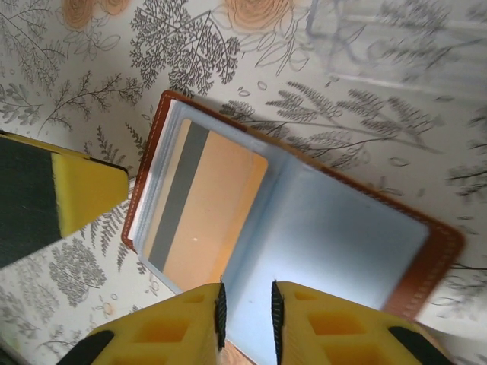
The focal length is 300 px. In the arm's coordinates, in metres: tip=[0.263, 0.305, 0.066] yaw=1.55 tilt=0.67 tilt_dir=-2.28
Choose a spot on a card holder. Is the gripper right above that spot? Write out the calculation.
Card holder: pixel (335, 228)
Going straight down, the gripper lands at: (298, 260)
Error right in the image: about 0.017 m
Error up in the image: about 0.015 m
Image right, in the arm's axes = (cos(yaw), sin(yaw)) = (cos(1.55), sin(1.55)) = (0.021, 1.000)
Image up, in the arm's axes = (-sin(yaw), cos(yaw)) = (-1.000, 0.021)
Move = error right * image right + error up * image up = 0.017 * (0.021, 1.000) + 0.015 * (-1.000, 0.021) = (-0.015, 0.017) m
New position = tip + move = (0.263, 0.305) + (-0.015, 0.017) = (0.248, 0.322) m
Distance to move = sqrt((-0.015)^2 + 0.017^2) = 0.023 m
Lined up (within 0.02 m)? 0.023 >= 0.02, so no
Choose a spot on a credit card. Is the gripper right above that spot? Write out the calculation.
Credit card: pixel (202, 214)
Going straight down, the gripper lands at: (298, 260)
Error right in the image: about -0.050 m
Error up in the image: about 0.018 m
Image right, in the arm's axes = (cos(yaw), sin(yaw)) = (cos(1.55), sin(1.55)) = (0.021, 1.000)
Image up, in the arm's axes = (-sin(yaw), cos(yaw)) = (-1.000, 0.021)
Move = error right * image right + error up * image up = -0.050 * (0.021, 1.000) + 0.018 * (-1.000, 0.021) = (-0.019, -0.050) m
New position = tip + move = (0.263, 0.305) + (-0.019, -0.050) = (0.244, 0.255) m
Distance to move = sqrt((-0.019)^2 + (-0.050)^2) = 0.053 m
Lined up (within 0.02 m)? 0.053 >= 0.02, so no
